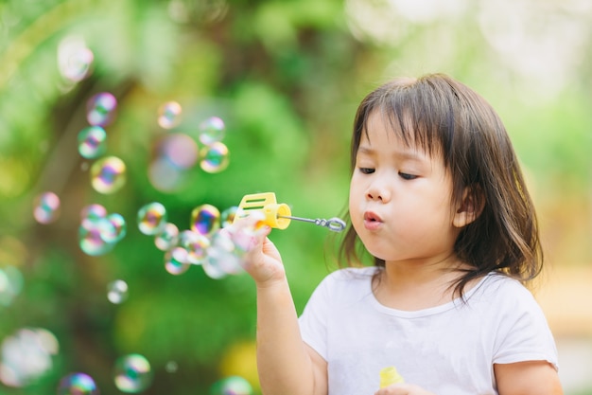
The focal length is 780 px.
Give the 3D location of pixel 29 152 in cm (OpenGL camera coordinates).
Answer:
(-125, 21, -369)

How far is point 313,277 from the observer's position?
11.2ft

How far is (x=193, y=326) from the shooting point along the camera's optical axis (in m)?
3.47

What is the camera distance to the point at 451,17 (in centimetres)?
429

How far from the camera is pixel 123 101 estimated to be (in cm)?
361

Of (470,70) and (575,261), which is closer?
(470,70)

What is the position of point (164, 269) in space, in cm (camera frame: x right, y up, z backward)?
(-58, -32, -346)

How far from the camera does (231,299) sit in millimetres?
3465

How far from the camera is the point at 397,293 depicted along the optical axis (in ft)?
5.08

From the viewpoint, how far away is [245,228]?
1422 mm

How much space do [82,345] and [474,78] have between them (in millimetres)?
2467

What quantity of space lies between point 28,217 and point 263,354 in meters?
2.49

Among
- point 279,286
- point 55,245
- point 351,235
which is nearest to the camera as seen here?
point 279,286

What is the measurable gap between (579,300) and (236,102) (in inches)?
225

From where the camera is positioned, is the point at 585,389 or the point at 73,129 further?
the point at 585,389

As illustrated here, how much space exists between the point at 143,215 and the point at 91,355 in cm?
196

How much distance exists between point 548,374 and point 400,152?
47 cm

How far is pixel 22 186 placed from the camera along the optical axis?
12.3 ft

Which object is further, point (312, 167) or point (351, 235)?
point (312, 167)

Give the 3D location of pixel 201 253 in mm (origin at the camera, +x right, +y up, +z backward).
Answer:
(-216, -128, -1798)

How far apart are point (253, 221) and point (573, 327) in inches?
268

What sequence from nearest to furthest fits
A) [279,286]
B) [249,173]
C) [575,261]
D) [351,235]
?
[279,286] → [351,235] → [249,173] → [575,261]

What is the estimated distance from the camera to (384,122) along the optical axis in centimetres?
148
